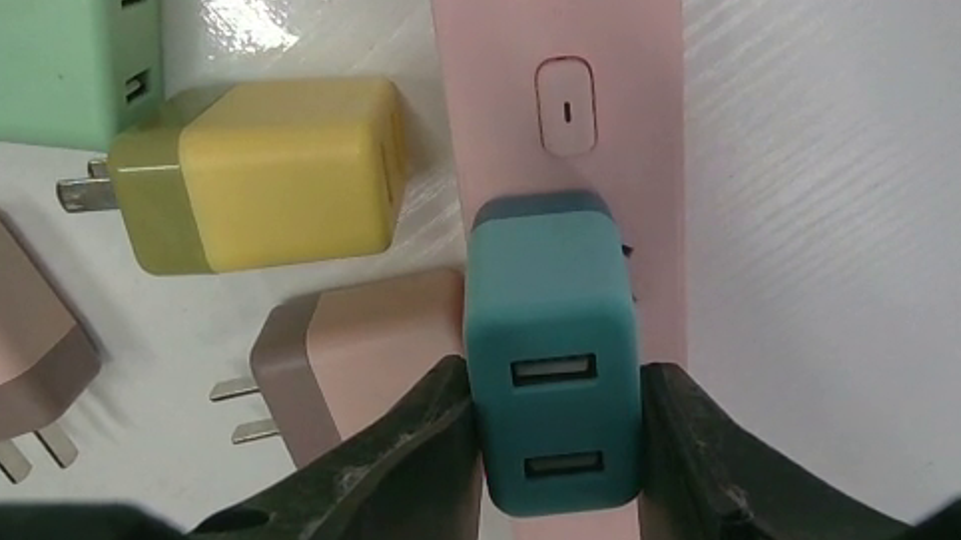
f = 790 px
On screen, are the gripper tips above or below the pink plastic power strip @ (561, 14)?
Below.
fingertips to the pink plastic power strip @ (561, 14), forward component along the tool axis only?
About 0.036 m.
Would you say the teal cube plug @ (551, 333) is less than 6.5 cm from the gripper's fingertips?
Yes.
